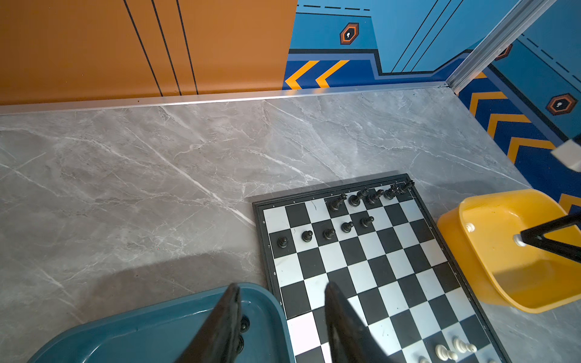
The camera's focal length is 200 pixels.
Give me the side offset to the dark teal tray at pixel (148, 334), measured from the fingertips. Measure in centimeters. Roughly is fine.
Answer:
16 cm left to line up with the dark teal tray at pixel (148, 334).
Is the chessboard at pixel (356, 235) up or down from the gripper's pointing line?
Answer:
In the gripper frame, the vertical direction toward the chessboard at pixel (356, 235) is down.
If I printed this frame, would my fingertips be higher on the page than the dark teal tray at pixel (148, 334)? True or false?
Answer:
True.
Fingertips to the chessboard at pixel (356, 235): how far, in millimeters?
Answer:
270 mm, roughly.
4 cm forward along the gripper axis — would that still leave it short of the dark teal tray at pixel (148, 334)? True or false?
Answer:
true
